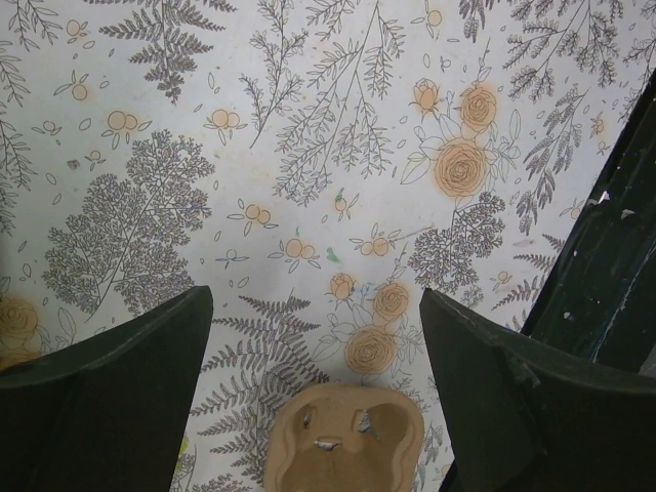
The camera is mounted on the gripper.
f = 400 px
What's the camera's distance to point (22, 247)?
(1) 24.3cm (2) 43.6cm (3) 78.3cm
(1) 24.3cm
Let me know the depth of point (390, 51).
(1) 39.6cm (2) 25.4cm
(2) 25.4cm
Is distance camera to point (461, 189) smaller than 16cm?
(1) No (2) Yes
(1) No
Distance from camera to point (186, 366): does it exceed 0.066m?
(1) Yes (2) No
(1) Yes
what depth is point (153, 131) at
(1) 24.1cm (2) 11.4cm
(1) 24.1cm
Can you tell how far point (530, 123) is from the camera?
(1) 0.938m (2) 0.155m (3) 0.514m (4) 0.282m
(4) 0.282m
